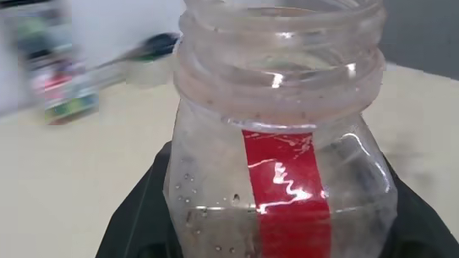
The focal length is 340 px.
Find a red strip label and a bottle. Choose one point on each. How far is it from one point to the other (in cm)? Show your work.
Red strip label: pixel (293, 211), depth ≈ 5.8 cm
Bottle: pixel (280, 191), depth ≈ 6.0 cm
Offset in the image plane ≈ 0.4 cm
Depth offset = 6.0 − 5.8 = 0.2 cm
Total distance = √(offset in the image plane² + depth offset²) = √(0.4² + 0.2²) = 0.4 cm
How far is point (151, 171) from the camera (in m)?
0.072
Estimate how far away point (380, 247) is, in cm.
6.2
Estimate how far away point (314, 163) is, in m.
0.062
